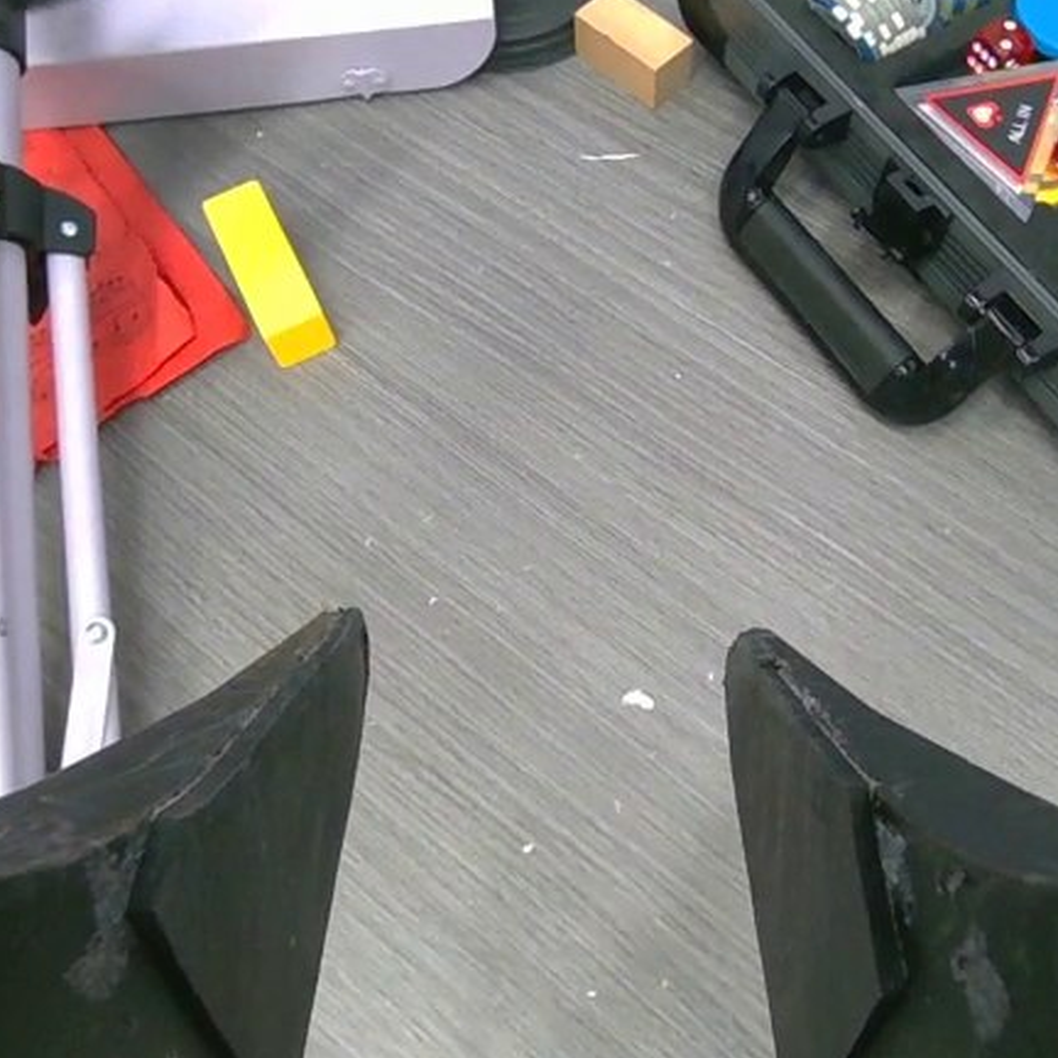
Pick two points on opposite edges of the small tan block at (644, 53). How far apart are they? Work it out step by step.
Real size ≈ 5.6 cm
Opposite edges: (584, 9), (685, 83)
Size in pixels = √((685 − 584)² + (83 − 9)²) = 125 px
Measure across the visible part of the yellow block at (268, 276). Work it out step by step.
Real size ≈ 7.8 cm
Opposite edges: (228, 192), (308, 358)
Size in pixels = √((308 − 228)² + (358 − 192)²) = 184 px
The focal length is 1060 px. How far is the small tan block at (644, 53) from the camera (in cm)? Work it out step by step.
Distance from the camera = focal length × real size ÷ size in pixels = 1060 × 5.6 ÷ 125 = 47.5 cm
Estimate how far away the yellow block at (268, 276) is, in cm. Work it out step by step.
Distance from the camera = focal length × real size ÷ size in pixels = 1060 × 7.8 ÷ 184 = 44.9 cm
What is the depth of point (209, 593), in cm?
39.4
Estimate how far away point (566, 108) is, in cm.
47.7
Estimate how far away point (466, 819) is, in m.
0.359
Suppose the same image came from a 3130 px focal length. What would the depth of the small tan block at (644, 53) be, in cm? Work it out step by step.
Distance from the camera = focal length × real size ÷ size in pixels = 3130 × 5.6 ÷ 125 = 140.2 cm
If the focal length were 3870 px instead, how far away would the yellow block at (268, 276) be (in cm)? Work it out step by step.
Distance from the camera = focal length × real size ÷ size in pixels = 3870 × 7.8 ÷ 184 = 164.1 cm
